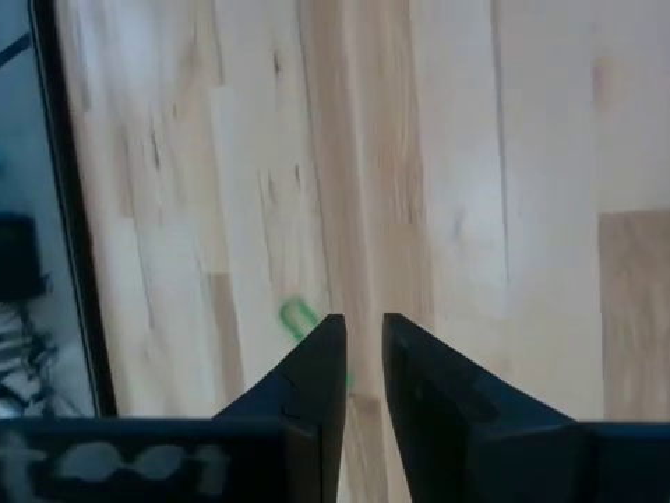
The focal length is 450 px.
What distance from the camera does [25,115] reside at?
2.331 metres

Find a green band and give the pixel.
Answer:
[296, 320]

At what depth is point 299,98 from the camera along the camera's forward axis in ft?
1.012

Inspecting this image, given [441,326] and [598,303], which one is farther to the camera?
[441,326]

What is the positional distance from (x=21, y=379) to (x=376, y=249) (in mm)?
3408

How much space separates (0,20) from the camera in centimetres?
233.3

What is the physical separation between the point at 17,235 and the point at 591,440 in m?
3.001

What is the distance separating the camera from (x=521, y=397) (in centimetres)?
6.7

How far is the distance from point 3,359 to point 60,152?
295.6 centimetres

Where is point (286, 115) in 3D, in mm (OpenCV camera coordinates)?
(-34, -95, 316)

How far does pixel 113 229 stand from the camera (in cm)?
46.7

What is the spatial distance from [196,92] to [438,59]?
0.207m

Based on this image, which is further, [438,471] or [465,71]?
[465,71]

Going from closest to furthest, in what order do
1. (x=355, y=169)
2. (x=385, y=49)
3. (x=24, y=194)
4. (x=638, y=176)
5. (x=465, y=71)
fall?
(x=638, y=176), (x=465, y=71), (x=385, y=49), (x=355, y=169), (x=24, y=194)

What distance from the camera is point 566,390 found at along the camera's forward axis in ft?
0.778

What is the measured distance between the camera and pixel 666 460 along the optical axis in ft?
0.121

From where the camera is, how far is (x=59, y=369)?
257.3 centimetres

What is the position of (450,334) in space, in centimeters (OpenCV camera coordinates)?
(6.9, 4.9, 27.0)
